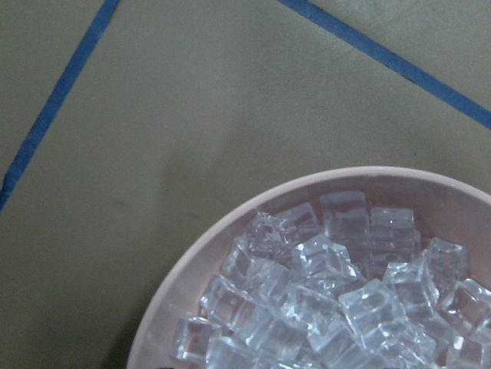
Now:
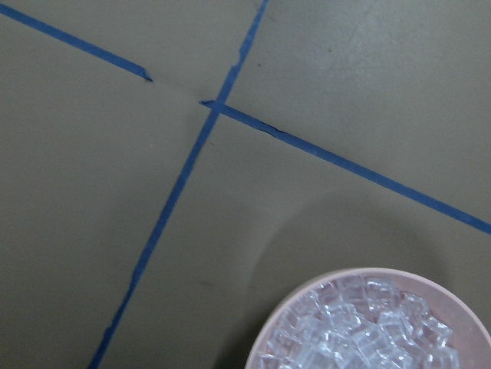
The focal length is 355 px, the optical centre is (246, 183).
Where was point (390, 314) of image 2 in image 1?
[405, 267]
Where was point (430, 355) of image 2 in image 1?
[462, 337]
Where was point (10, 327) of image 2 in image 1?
out of view
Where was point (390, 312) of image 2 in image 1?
[405, 264]
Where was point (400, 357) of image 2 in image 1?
[416, 340]
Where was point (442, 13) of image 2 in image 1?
out of view
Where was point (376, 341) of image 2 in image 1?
[378, 309]
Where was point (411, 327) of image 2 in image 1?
[437, 292]
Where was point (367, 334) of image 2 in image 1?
[364, 296]
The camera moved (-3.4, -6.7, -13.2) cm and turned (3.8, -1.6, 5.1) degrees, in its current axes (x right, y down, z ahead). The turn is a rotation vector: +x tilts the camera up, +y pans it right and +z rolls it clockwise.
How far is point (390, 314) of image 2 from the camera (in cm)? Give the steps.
Match in image 1: (405, 267)
Lens distortion: small
Without the rotation = (405, 267) rotated by (-3.8, 1.6, -5.1) degrees = (428, 278)
Parallax in x = 428 - 390 = 38 px
Pixels from centre = 428 - 246 = 182 px
Depth = (focal length * move right - pixels from centre * move ahead) / parallax = (355 * (-3.4) - 182 * (-13.2)) / 38 = (-1207 - (-2402.4)) / 38 = 1195.4 / 38 = 31.5 cm
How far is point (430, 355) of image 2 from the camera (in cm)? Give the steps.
Match in image 1: (462, 337)
Lens distortion: small
Without the rotation = (462, 337) rotated by (-3.8, 1.6, -5.1) degrees = (497, 347)
Parallax in x = 497 - 430 = 67 px
Pixels from centre = 497 - 246 = 251 px
Depth = (focal length * move right - pixels from centre * move ahead) / parallax = (355 * (-3.4) - 251 * (-13.2)) / 67 = (-1207 - (-3313.2)) / 67 = 2106.2 / 67 = 31.4 cm
